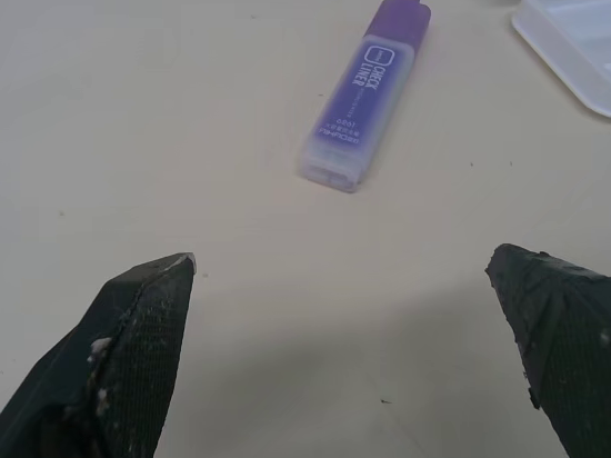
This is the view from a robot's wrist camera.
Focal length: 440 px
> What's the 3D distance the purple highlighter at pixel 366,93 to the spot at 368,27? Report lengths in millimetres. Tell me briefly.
Somewhere around 72 mm.
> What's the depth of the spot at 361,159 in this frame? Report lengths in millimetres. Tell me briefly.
Approximately 161 mm.
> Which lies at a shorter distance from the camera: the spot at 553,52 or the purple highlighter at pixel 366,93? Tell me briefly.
The purple highlighter at pixel 366,93 is nearer.
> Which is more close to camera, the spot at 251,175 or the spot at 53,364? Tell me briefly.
The spot at 53,364 sits closer.
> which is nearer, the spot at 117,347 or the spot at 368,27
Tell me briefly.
The spot at 117,347 is closer to the camera.
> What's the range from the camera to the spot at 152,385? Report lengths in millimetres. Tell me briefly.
Maybe 76 mm.
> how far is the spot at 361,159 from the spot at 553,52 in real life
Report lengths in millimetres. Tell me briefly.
About 118 mm.
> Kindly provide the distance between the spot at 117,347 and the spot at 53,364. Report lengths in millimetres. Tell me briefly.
I'd say 8 mm.
